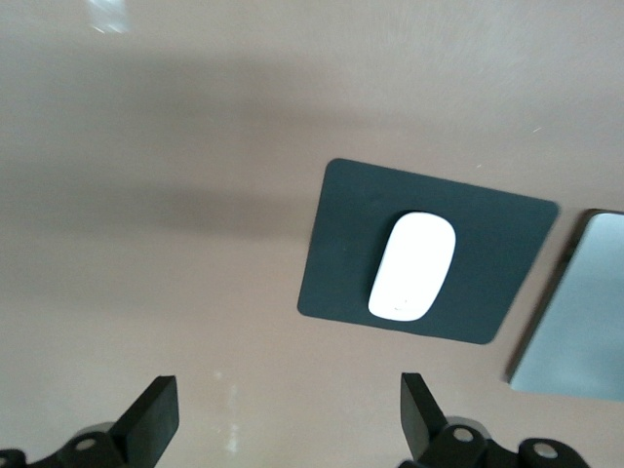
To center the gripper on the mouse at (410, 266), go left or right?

right

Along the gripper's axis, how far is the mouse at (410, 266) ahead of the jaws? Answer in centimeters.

16.8

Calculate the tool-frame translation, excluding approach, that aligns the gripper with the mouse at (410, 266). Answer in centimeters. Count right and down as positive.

9.4, -2.3

